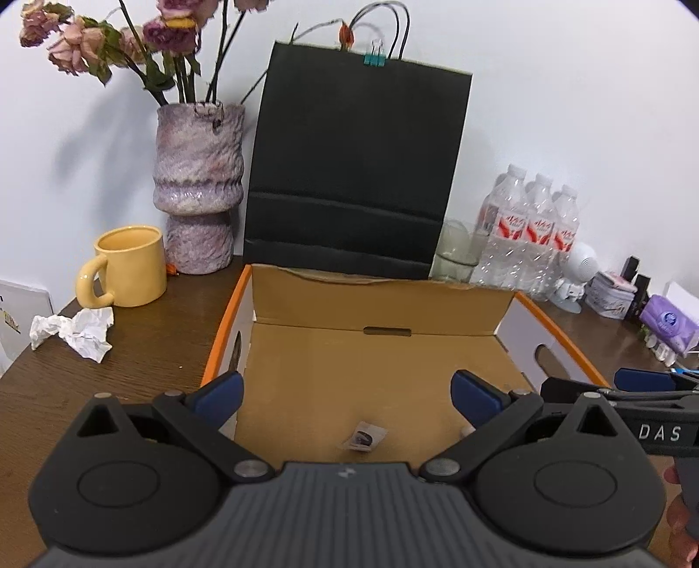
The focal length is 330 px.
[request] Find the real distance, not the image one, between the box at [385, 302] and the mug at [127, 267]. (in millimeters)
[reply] About 307 millimeters
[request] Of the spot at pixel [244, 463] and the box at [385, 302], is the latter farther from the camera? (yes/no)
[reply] Yes
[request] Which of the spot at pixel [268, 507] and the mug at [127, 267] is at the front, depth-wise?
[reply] The spot at pixel [268, 507]
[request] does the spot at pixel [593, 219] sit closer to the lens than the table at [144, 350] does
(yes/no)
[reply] No
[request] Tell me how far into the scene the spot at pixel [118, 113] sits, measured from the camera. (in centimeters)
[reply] About 40.6 centimeters
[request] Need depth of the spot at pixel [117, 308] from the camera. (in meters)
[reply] About 0.335 meters
